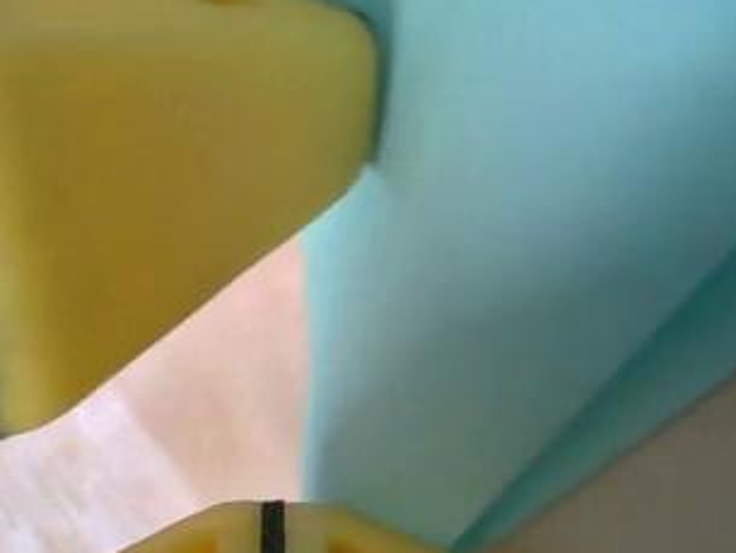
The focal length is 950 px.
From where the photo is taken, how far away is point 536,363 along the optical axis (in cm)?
8.1

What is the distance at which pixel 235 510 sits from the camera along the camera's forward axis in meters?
0.09

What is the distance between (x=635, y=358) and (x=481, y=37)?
0.03m

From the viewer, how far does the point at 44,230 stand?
0.06m

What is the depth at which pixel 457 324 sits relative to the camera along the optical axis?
86 mm

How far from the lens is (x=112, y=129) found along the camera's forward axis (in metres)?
0.06

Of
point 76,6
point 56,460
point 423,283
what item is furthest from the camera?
point 56,460

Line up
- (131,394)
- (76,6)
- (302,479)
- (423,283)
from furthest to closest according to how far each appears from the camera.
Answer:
(131,394), (302,479), (423,283), (76,6)

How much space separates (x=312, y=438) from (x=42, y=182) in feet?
0.18

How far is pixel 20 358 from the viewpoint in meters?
0.07

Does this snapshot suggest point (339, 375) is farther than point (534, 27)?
Yes

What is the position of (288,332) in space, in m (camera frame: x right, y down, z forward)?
(-0.009, 0.006, 0.105)

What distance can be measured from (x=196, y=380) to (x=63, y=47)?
0.236 ft

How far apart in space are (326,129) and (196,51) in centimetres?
1.7

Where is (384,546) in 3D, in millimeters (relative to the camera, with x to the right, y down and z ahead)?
(1, 23, 82)

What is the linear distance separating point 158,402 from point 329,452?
1.42 inches

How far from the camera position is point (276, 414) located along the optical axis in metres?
0.11

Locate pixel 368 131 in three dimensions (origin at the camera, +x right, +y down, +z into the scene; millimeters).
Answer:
(0, -13, 83)

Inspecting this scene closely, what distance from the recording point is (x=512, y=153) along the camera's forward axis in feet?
0.25

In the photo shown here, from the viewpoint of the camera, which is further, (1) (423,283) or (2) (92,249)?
(1) (423,283)

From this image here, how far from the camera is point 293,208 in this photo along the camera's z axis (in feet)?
0.26
